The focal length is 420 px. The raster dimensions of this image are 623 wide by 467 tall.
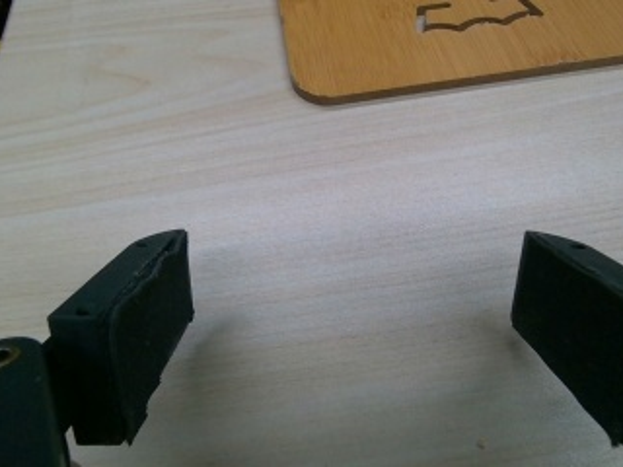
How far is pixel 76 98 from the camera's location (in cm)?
15.2

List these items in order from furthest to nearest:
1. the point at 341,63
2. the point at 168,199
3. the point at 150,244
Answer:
the point at 341,63, the point at 168,199, the point at 150,244

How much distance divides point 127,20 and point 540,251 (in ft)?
0.571

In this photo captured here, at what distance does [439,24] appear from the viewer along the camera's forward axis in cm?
15.7

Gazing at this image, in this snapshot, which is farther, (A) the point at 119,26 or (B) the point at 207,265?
(A) the point at 119,26

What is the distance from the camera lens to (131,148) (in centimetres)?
13.9

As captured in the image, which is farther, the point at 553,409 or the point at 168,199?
the point at 168,199

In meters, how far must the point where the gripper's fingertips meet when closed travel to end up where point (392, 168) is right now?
0.035

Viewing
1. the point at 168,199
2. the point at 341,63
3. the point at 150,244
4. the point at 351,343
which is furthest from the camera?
the point at 341,63

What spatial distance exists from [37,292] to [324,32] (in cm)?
13.0

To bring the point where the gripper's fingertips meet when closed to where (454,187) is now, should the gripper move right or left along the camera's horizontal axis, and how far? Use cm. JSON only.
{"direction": "right", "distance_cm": 3.2}

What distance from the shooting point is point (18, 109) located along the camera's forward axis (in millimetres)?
150

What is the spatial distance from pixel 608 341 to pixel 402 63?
11.4 cm

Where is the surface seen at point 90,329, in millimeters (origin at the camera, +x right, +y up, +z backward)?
(-32, -14, -60)

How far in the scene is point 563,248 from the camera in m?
0.078

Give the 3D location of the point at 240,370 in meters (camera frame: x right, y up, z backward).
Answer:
(-0.018, -0.034, -0.105)

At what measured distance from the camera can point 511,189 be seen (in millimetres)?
124

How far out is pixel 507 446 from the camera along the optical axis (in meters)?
0.093

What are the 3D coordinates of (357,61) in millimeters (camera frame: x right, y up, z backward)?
(16, 61, -150)

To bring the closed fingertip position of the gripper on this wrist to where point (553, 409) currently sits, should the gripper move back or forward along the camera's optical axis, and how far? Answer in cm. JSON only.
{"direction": "back", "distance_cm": 1.7}

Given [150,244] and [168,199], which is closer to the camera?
[150,244]

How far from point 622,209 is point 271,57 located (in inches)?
4.89

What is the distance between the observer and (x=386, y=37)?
0.155m

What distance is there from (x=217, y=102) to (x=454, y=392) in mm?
117

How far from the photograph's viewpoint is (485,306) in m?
0.108

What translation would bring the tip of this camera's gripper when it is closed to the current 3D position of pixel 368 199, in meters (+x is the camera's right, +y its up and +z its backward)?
(0.006, 0.018, -0.012)

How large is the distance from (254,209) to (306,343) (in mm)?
43
